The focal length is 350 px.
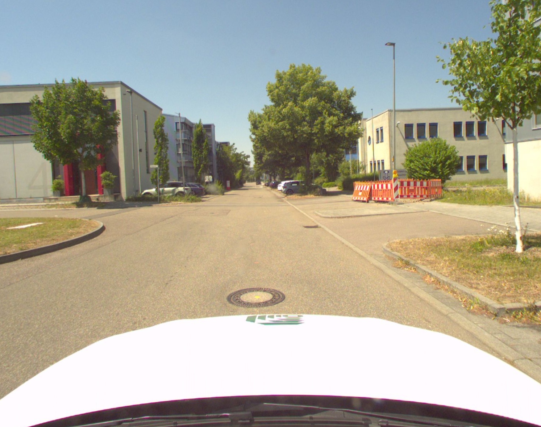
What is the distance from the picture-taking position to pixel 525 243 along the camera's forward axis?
6478mm

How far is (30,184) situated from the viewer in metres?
28.3

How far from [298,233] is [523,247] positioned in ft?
18.6

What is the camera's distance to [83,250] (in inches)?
327

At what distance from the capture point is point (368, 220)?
41.4 feet

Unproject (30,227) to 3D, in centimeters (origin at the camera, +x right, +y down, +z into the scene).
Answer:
(-776, 43, 1145)

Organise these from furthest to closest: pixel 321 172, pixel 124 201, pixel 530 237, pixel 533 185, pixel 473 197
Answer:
pixel 321 172, pixel 124 201, pixel 533 185, pixel 473 197, pixel 530 237

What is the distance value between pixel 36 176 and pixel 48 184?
1201 mm

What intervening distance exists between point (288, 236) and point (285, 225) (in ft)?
8.94

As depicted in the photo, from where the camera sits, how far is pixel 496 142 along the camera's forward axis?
3471 cm

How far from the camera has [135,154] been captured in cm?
3104

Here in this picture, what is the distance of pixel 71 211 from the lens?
21872 millimetres

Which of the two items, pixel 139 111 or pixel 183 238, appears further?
pixel 139 111

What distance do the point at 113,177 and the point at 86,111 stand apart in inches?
234

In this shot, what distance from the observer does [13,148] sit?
2794 centimetres

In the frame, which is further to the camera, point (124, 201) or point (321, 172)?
point (321, 172)

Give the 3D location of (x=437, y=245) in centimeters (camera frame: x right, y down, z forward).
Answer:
(339, 62, 721)

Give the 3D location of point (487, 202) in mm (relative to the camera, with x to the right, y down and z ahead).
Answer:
(9423, -500, 15290)

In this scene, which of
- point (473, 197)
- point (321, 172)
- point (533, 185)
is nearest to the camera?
point (473, 197)

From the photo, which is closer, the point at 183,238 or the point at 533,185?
the point at 183,238

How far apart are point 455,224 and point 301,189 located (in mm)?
21482

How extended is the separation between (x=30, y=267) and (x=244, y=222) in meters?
7.88

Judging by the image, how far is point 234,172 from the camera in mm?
71322
